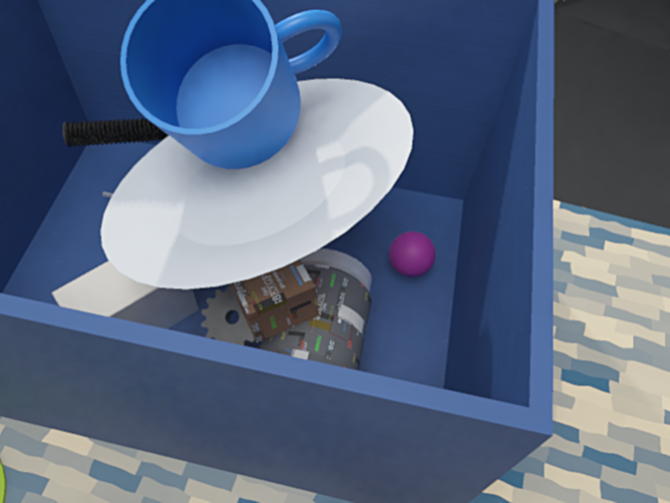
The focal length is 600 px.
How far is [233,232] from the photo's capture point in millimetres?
355

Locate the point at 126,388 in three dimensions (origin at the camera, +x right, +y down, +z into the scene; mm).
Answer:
(-111, 73, 312)

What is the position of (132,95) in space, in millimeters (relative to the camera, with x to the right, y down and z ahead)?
(-112, -86, 324)

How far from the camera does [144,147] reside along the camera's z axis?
1.963ft

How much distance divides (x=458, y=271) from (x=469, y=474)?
0.772 ft

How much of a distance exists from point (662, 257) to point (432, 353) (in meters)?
0.240

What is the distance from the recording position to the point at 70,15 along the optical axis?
482 mm

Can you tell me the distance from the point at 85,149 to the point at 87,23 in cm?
14.6

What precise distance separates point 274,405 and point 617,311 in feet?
1.194

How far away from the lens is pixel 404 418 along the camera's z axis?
260mm

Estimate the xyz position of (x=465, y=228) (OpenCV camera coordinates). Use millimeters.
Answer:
(114, -21, 530)

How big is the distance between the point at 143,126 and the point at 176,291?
132 mm

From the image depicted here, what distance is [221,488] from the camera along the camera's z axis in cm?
42.9

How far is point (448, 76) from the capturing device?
46.4cm

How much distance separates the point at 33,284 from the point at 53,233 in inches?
2.17

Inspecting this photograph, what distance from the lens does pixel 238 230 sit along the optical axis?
13.97 inches

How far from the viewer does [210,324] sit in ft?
1.416

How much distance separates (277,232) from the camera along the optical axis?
13.47 inches
